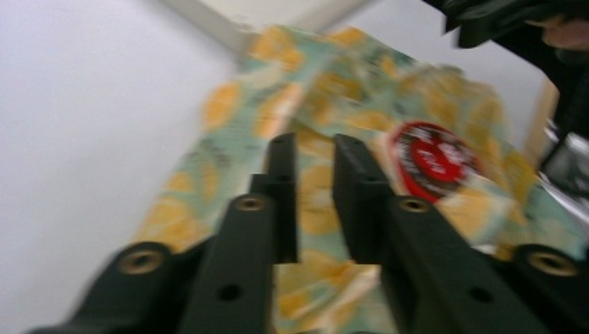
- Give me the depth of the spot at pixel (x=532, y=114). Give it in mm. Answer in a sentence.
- The spot at pixel (x=532, y=114) has a depth from the camera of 383mm.
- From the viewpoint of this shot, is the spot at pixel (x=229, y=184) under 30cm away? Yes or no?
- yes
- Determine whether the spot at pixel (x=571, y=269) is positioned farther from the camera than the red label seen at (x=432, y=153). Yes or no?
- no
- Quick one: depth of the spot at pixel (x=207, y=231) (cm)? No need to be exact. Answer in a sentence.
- Relative to the camera, the spot at pixel (x=207, y=231) sits at a depth of 19cm.
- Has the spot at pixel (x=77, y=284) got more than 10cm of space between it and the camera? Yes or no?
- yes
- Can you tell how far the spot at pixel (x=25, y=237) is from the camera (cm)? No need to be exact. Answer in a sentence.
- In camera coordinates, the spot at pixel (x=25, y=237) has a depth of 18cm.
